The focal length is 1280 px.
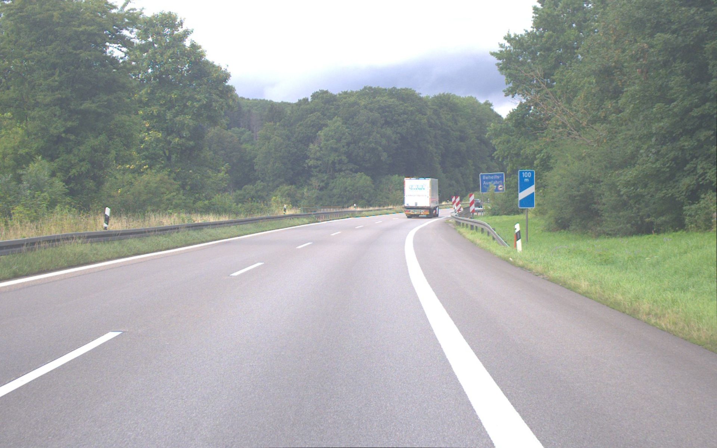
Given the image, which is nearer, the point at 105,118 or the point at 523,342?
the point at 523,342

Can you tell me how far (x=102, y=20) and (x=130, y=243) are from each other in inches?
533

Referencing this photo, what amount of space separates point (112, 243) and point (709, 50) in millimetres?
19389

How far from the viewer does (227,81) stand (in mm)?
73589

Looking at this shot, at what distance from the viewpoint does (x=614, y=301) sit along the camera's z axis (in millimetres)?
20115

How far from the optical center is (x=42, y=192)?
37234 millimetres

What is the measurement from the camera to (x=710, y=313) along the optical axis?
52.6 feet

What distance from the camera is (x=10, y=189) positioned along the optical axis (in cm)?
4662

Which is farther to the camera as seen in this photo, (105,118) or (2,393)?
(105,118)

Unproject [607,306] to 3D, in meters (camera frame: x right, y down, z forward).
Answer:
(3.78, 1.30, 19.28)

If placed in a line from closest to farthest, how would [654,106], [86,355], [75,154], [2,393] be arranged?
[2,393] < [86,355] < [654,106] < [75,154]

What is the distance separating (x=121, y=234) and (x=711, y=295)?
22.3m

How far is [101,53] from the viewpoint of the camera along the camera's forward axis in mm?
45795

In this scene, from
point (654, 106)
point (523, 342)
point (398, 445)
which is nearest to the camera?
point (398, 445)

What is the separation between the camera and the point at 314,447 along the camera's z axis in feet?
26.7

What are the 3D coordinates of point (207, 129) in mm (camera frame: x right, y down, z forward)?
(-8579, -5175, 74081)

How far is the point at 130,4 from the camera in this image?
48.8m

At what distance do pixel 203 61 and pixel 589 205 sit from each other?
34.4 m

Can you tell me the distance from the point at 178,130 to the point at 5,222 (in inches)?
1656

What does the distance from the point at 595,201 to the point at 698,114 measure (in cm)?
1050

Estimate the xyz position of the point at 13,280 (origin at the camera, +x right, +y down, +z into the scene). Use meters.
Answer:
(-6.58, 1.17, 24.58)

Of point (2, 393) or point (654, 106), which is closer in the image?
point (2, 393)

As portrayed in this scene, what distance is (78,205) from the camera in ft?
134
